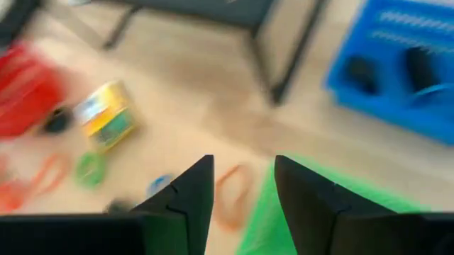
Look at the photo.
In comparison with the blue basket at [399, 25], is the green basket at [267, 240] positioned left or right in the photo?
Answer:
Left.
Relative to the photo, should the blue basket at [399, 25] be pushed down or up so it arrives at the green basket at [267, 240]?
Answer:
Down.
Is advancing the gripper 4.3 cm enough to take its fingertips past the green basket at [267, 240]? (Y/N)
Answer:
N.
